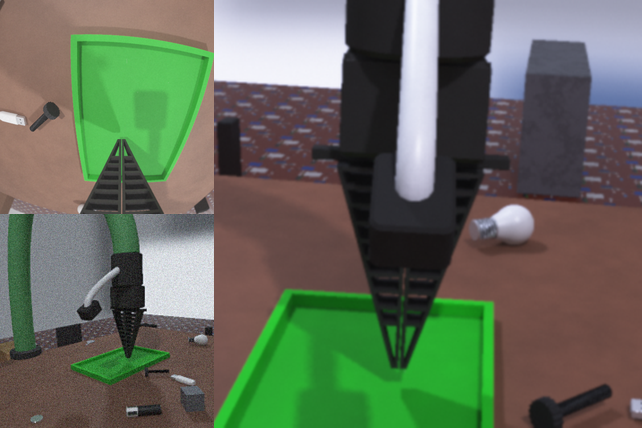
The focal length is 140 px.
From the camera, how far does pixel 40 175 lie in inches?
9.17

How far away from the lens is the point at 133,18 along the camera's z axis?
0.11 metres

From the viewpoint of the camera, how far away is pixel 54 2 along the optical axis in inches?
4.00

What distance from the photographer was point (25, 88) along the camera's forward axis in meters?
0.15

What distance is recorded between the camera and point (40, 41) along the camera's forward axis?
0.12m

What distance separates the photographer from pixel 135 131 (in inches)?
6.37

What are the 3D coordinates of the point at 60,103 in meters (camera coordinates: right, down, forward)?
(-0.052, -0.004, 0.153)

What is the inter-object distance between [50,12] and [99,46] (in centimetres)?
6.0

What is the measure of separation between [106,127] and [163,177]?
0.454 ft

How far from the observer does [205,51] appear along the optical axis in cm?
10.3

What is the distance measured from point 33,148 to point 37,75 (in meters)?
0.12

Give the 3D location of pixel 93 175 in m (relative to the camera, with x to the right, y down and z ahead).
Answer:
(-0.023, 0.110, 0.209)

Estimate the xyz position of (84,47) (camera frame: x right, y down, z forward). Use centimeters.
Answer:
(-2.2, -5.3, 12.0)

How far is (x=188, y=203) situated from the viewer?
29.2cm

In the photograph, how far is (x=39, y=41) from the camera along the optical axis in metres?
0.12

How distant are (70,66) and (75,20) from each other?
0.147ft
